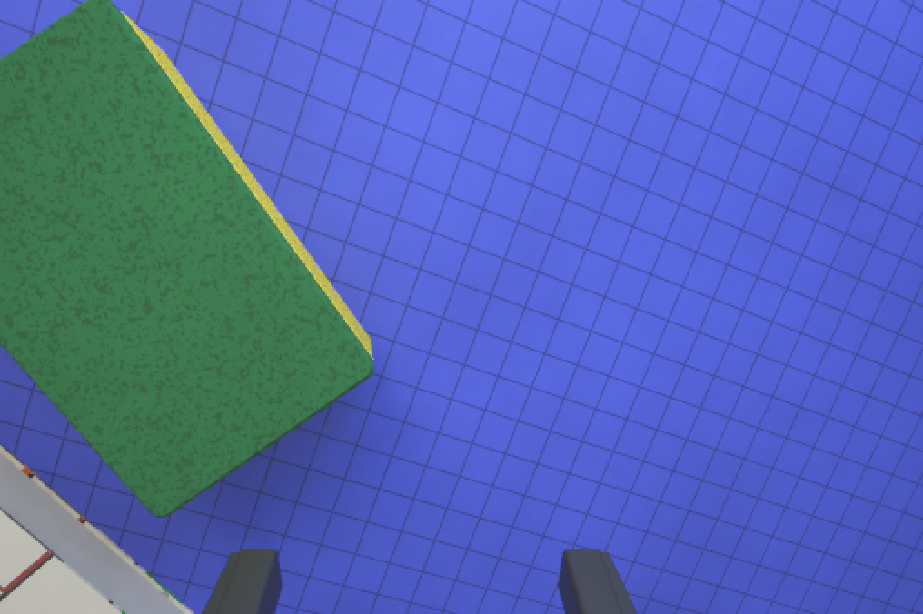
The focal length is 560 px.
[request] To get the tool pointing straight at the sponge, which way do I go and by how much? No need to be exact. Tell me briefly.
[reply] About 7 cm to the left and 7 cm up.
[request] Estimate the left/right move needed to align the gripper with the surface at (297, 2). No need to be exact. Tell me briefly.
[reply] 3 cm to the left, more or less.
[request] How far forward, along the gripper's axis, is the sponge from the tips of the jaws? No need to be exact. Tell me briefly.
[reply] Approximately 3 cm.
